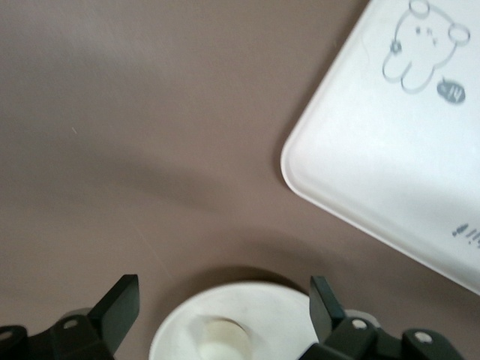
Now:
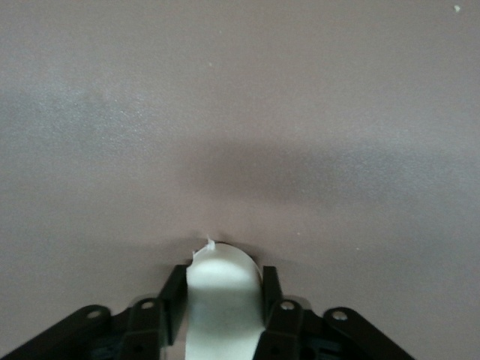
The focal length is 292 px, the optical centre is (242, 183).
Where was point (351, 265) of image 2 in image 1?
[155, 54]
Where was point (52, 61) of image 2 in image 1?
out of view
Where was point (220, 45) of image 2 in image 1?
out of view
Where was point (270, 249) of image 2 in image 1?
[97, 26]
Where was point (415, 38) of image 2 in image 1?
out of view
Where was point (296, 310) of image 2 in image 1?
on the gripper
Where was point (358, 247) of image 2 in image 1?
[161, 42]
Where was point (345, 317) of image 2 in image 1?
on the gripper
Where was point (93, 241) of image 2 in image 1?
out of view
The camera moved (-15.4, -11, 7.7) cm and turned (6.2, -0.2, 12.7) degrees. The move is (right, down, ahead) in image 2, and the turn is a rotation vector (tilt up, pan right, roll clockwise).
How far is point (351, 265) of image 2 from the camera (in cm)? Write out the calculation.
In image 1: (155, 54)
Lens distortion: small
With the camera's turn undone = (155, 54) rotated by (-6.2, 0.2, -12.7) degrees = (137, 111)
Shift in x = 137 − 351 = -214 px
Pixels from centre = 137 − 242 = -105 px
Depth = (focal length × move right − pixels from centre × move ahead) / shift = (292 × (-15.4) − (-105) × 7.7) / (-214) = (-4496.8 − (-808.5)) / (-214) = -3688.3 / (-214) = 17.2 cm
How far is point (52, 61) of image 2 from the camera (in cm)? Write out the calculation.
In image 1: out of view, so can't triangulate
Estimated depth ≈ 14.7 cm
